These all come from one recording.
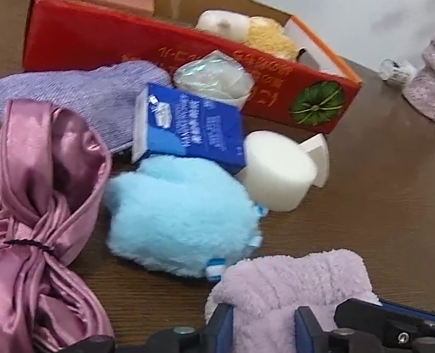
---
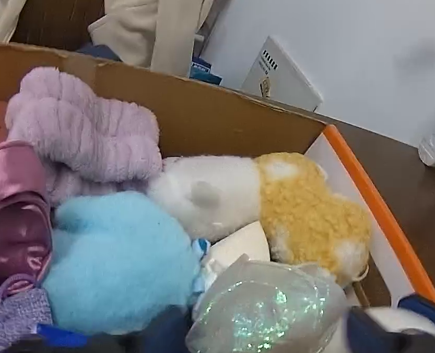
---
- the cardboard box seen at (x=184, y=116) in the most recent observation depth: 10.0 inches
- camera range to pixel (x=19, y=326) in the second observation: 4.9 inches
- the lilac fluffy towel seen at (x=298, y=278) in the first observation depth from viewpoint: 6.1 inches
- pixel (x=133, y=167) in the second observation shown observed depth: 8.4 inches
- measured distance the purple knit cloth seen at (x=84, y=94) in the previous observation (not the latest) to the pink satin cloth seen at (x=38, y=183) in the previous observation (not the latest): 4.0 inches
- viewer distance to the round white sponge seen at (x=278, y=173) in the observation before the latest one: 10.4 inches
